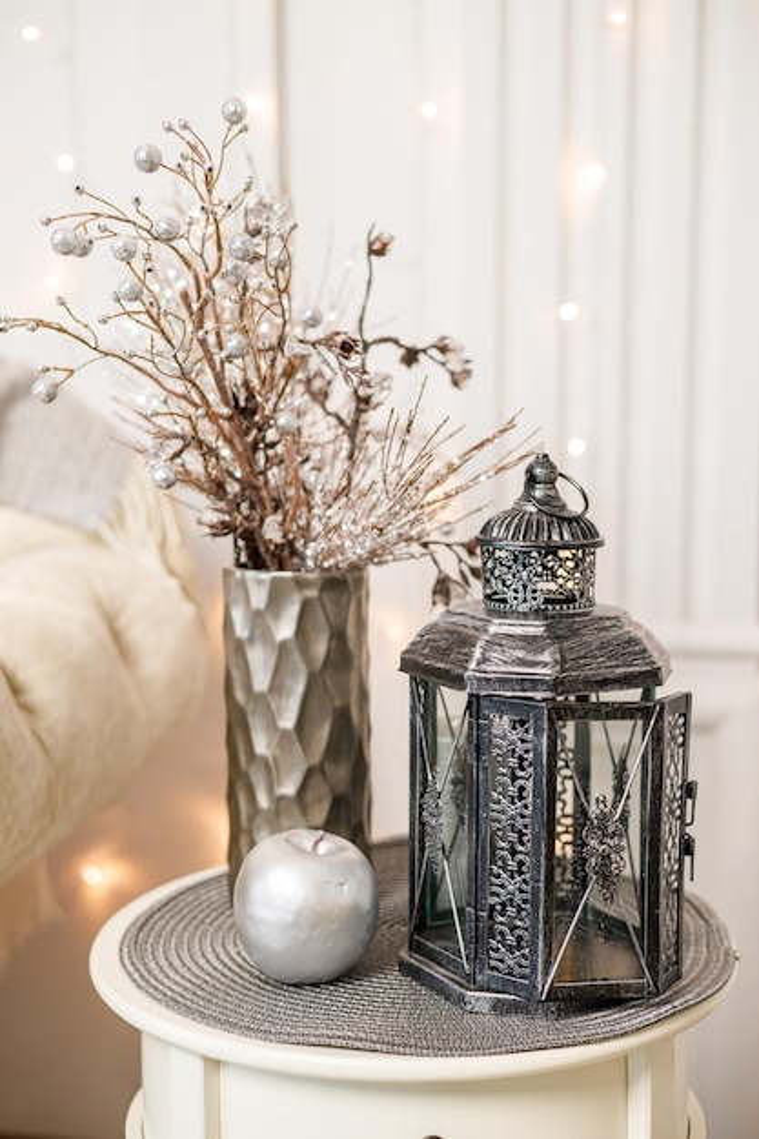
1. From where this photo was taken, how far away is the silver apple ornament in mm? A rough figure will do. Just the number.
1131
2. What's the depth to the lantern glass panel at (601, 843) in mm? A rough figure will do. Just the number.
1121
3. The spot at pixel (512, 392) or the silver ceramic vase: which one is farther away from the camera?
spot at pixel (512, 392)
